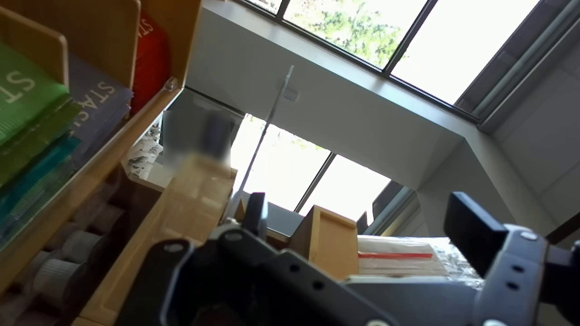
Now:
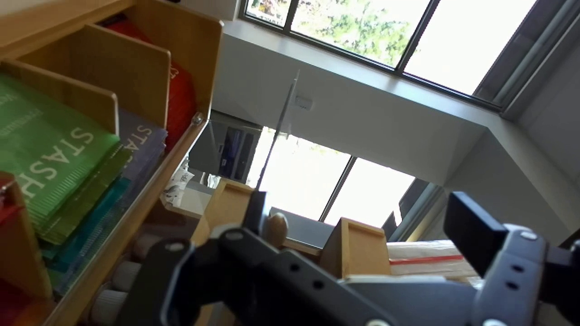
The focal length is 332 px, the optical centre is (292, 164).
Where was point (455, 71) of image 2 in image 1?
[439, 80]
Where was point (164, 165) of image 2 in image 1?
[126, 128]
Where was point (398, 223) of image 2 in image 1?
[369, 223]
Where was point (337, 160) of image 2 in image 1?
[316, 156]
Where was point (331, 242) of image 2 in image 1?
[301, 230]
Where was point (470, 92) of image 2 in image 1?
[452, 102]
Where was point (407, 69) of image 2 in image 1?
[393, 73]
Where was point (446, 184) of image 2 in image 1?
[420, 188]
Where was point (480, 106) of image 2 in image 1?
[460, 116]
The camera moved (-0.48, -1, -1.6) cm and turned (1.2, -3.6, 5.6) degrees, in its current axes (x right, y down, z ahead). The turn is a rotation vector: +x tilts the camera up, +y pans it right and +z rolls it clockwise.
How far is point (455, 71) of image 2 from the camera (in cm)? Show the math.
Same point in image 1: (439, 80)
Lens distortion: small
Corrected for the turn = (439, 80) rotated by (-1.2, 3.6, -5.6) degrees = (455, 70)
Parallax in y = 70 - 71 = -1 px, too small to triangulate
Depth by eye ≈ 240.7 cm
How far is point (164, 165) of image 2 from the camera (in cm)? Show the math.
Same point in image 1: (126, 128)
Lens distortion: small
Corrected for the turn = (126, 128) rotated by (-1.2, 3.6, -5.6) degrees = (149, 151)
Parallax in x = 149 - 164 = -15 px
Pixels from centre = 149 - 292 = -143 px
Depth = (focal length × move right - pixels from centre × move ahead) / parallax = (332 × (-0.48) - (-143) × (-1.6)) / (-15) = (-159.36 - 228.8) / (-15) = -388.16 / (-15) = 25.9 cm
